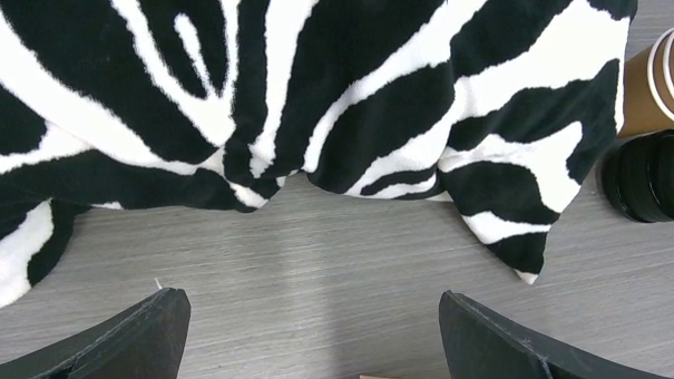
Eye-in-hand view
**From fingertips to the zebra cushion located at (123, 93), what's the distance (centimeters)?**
approx 16.3 cm

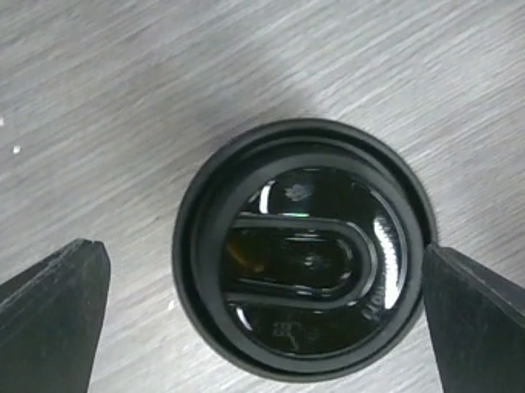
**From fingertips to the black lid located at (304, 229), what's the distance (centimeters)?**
approx 3.5 cm

